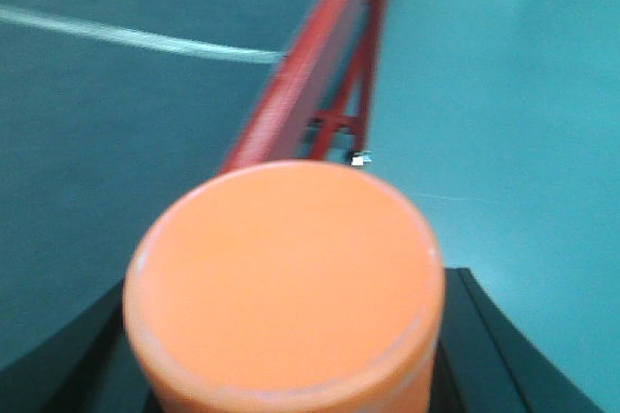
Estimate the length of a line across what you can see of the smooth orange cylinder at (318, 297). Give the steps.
Real size ~ 4.9 cm
Opposite edges: (124, 297), (443, 297)
Apparent size = 443 - 124 = 319 px
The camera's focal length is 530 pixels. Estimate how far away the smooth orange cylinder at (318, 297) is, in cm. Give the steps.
Distance = focal length * real size / apparent size = 530 * 4.9 / 319 = 8.1 cm
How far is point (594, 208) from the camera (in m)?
1.511
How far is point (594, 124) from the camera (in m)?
1.751
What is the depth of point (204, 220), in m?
0.096
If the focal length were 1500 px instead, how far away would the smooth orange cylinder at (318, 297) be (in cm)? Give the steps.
Distance = focal length * real size / apparent size = 1500 * 4.9 / 319 = 23.0 cm
